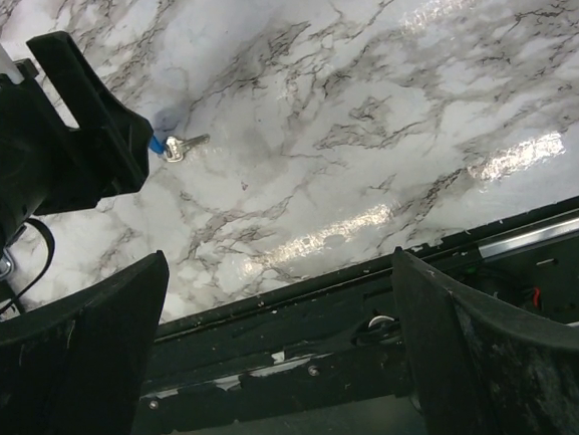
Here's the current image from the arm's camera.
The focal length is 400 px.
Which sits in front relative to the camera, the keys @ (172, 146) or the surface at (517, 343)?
surface at (517, 343)
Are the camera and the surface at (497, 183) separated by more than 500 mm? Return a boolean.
false
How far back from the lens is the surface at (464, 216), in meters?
0.323
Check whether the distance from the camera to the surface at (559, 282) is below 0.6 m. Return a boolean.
true
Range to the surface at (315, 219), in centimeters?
36.7
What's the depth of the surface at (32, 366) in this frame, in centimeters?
7.5
